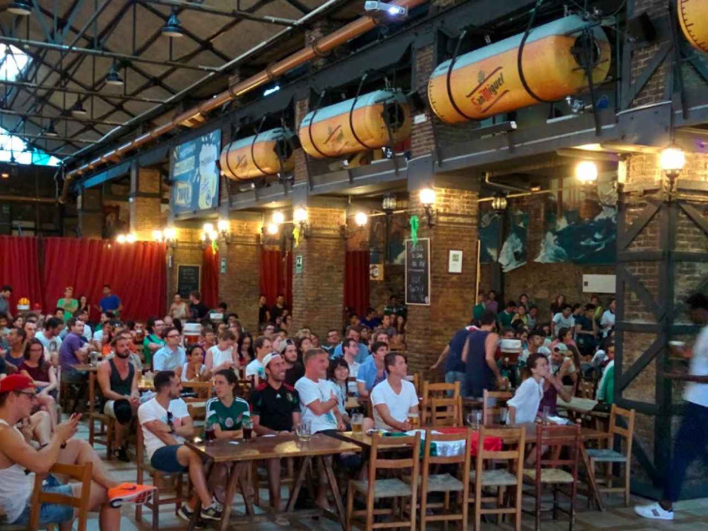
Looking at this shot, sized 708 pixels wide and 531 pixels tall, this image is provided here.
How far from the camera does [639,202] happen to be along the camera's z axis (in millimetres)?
7873

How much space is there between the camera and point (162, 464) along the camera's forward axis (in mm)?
5901

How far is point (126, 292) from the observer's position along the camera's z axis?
21.3 m

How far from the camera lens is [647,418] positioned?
7788 millimetres

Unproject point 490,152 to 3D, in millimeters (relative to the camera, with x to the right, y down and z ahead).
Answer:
(1680, -1396, 10096)

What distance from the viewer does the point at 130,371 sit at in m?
8.20

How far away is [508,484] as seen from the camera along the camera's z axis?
620 cm

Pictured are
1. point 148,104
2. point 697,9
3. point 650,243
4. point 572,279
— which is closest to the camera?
point 697,9

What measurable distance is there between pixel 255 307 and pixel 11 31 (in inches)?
299

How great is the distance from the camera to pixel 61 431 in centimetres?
472

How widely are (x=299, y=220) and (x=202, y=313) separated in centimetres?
448

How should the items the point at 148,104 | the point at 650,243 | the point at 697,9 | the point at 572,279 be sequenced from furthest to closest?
the point at 148,104, the point at 572,279, the point at 650,243, the point at 697,9

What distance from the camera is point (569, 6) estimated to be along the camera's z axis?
9.98m

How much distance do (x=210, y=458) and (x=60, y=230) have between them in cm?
3034

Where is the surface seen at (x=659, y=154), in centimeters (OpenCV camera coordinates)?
(283, -103, 764)

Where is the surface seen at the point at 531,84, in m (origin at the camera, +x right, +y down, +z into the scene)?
(1.82, -1.86, 8.41)

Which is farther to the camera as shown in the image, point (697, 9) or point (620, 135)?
point (620, 135)

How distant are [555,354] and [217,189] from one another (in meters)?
9.86

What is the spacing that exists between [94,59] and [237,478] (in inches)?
618

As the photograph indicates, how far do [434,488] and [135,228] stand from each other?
1878 centimetres

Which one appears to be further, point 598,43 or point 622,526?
point 598,43

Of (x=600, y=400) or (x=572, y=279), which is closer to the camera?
(x=600, y=400)

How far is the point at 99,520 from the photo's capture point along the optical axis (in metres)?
4.96
